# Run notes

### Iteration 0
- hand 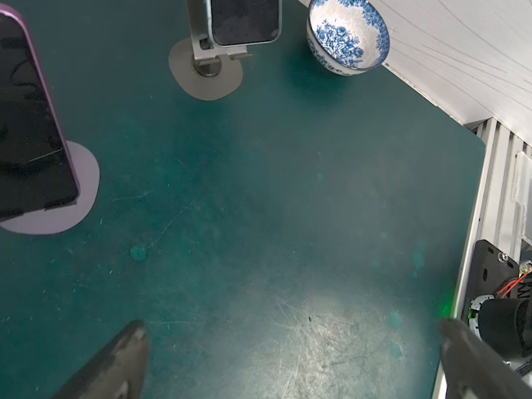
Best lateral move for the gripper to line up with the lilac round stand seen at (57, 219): left.

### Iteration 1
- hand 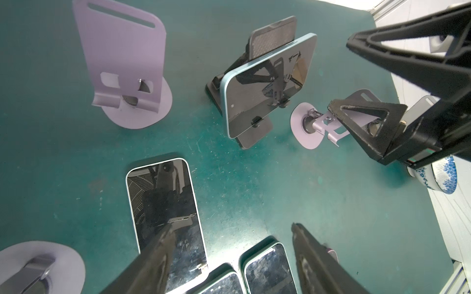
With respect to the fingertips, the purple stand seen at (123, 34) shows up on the left side of the frame.
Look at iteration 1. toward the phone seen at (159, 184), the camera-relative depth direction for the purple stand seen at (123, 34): farther
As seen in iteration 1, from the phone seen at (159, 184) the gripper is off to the right.
